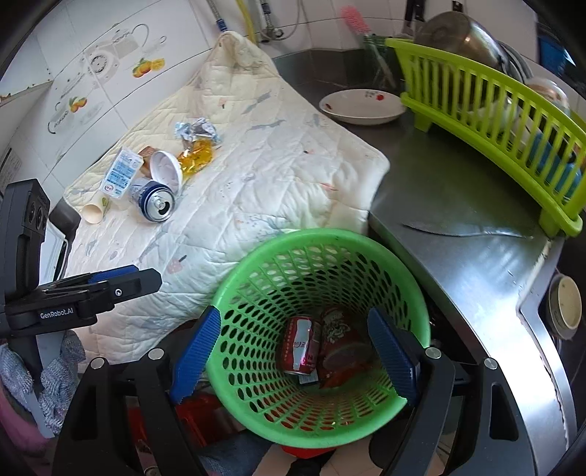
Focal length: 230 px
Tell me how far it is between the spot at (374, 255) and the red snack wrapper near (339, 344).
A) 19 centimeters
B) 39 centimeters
A)
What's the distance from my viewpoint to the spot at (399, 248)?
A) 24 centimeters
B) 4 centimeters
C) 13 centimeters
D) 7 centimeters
A)
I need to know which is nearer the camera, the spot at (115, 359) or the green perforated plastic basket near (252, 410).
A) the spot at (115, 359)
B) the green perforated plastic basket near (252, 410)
B)
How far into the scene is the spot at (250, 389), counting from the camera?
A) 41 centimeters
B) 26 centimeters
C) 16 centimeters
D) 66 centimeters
B)
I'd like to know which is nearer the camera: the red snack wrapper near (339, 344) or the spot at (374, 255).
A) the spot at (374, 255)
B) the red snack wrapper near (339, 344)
A)
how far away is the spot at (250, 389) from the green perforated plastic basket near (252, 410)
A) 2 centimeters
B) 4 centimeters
B)
